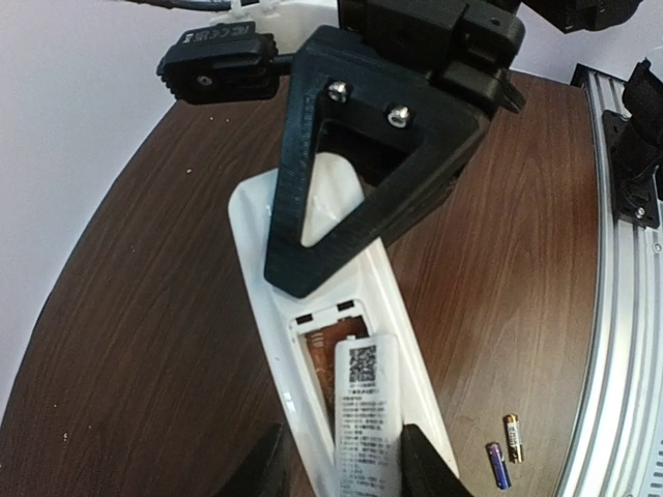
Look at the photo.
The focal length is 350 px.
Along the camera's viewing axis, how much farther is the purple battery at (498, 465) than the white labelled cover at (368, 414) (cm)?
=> 14.6 centimetres
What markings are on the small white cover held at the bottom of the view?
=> It has a square QR-style code with lines of small printed text below it.
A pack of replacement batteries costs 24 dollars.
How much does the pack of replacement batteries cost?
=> 24 dollars
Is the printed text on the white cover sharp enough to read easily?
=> No, it's too blurry
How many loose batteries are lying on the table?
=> Two
